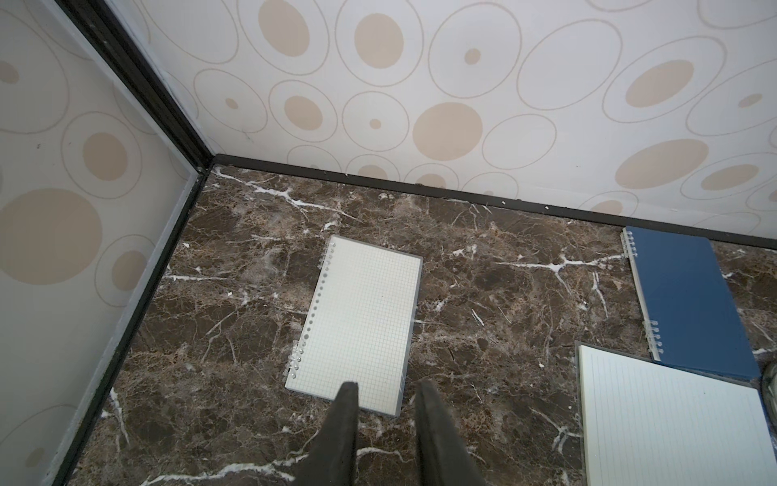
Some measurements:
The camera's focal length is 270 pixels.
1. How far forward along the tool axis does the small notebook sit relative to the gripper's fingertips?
Around 23.4 cm.
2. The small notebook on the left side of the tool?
Yes.
